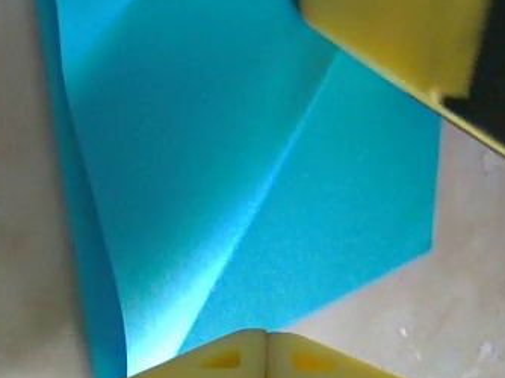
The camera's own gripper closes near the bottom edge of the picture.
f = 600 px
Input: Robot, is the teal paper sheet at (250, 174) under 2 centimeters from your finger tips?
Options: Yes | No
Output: No
